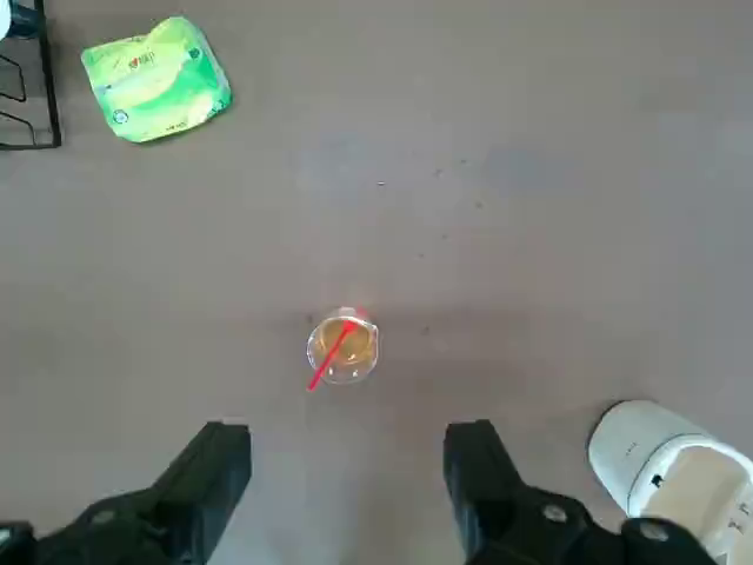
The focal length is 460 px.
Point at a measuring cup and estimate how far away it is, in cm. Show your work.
Pixel: (357, 356)
Edge pixels: (342, 307), (342, 383)
Span in pixels = 383 - 307 = 76 px
Real span ~ 9.8 cm
Depth = focal length * real span / span in pixels = 460 * 9.8 / 76 = 59.3 cm
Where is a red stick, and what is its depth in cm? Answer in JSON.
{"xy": [348, 326], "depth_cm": 57.5}
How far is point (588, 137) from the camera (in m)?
0.565
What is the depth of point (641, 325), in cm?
59.9
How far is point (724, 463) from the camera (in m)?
0.493
